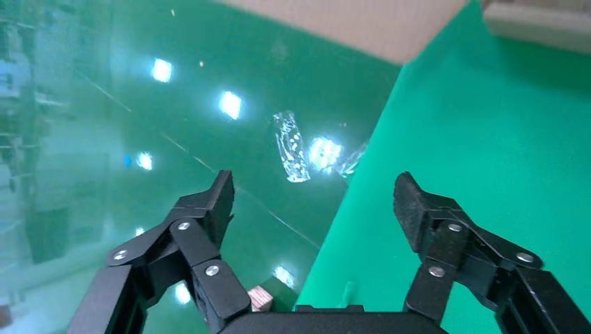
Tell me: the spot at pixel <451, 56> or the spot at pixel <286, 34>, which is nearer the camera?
The spot at pixel <451, 56> sits closer.
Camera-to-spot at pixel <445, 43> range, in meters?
Around 0.208 meters.
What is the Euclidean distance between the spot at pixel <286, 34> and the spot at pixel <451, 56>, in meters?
Looks like 0.144 meters.
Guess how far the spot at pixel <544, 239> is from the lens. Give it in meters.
0.197 meters, roughly.
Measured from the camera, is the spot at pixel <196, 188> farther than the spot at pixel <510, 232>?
Yes.
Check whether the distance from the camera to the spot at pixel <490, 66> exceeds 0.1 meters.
Yes.
